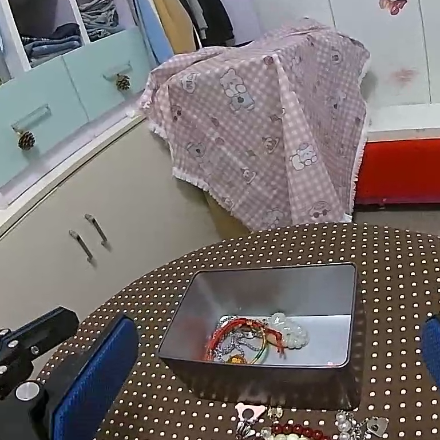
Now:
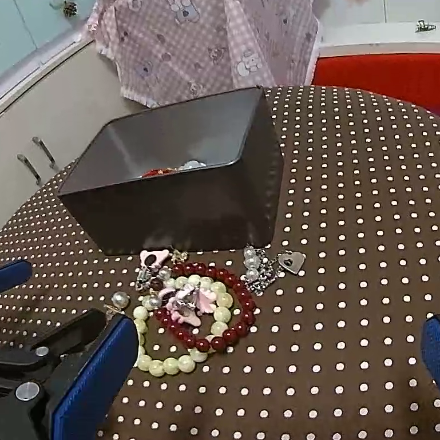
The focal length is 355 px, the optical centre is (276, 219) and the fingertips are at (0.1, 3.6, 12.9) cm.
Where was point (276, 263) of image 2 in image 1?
[364, 427]
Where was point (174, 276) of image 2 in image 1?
[274, 433]
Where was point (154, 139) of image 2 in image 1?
[239, 286]
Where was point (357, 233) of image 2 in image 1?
[431, 400]
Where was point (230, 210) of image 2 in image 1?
[325, 378]
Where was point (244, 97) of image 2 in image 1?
[340, 270]
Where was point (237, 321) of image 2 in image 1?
out of view
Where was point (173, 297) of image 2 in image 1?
out of view
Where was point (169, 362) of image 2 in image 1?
out of view
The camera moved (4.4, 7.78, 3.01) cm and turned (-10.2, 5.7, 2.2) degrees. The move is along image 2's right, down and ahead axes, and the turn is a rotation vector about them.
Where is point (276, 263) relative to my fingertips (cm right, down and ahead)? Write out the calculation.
Match in image 1: (364, 427)
Lens distortion: too large to triangulate
Depth ≈ 21.3 cm
Right of the camera = (x - centre x) * depth / focal length = (276 - 276) * 21.3 / 355 = 0.0 cm
Down from the camera = (y - centre y) * depth / focal length = (263 - 219) * 21.3 / 355 = 2.6 cm
From the fingertips = (right, down, depth) - fingertips = (0.0, 2.6, 21.3) - (0.1, 3.6, 12.9) = (-0.1, -1.0, 8.4) cm
Is that point where the fingertips would close? no
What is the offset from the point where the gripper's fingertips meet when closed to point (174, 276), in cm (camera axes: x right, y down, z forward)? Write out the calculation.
Match in image 1: (274, 433)
Lens distortion: too large to triangulate
Depth ≈ 21.5 cm
Right of the camera ≈ -6.4 cm
Down from the camera ≈ 3.6 cm
From the fingertips = (right, down, depth) - fingertips = (-6.4, 3.6, 21.5) - (0.1, 3.6, 12.9) = (-6.5, 0.0, 8.6) cm
Is that point where the fingertips would close? no
